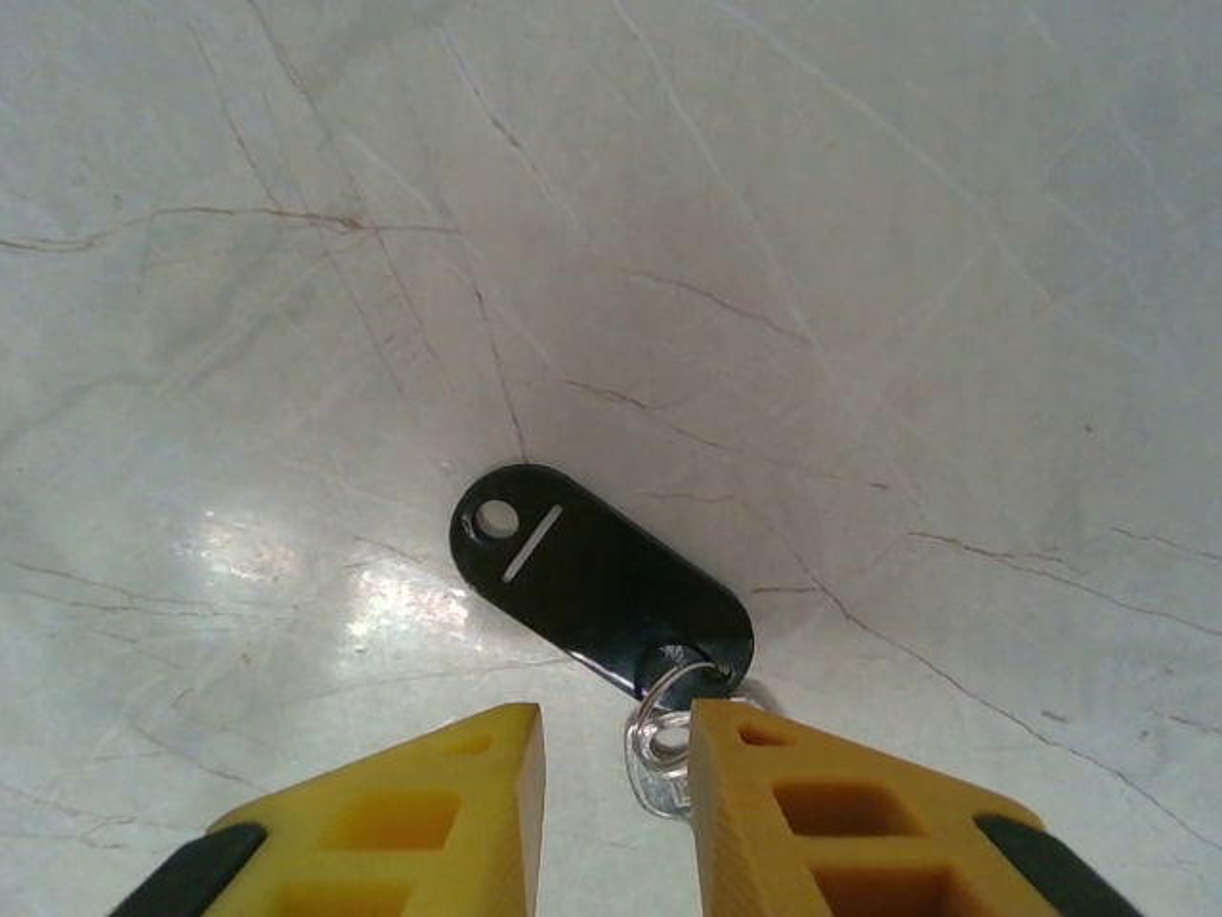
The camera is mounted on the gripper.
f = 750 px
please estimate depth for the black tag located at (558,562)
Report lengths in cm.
10.8 centimeters
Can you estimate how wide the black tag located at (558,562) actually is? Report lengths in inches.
0.8 inches
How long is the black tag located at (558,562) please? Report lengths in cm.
4.9 centimeters
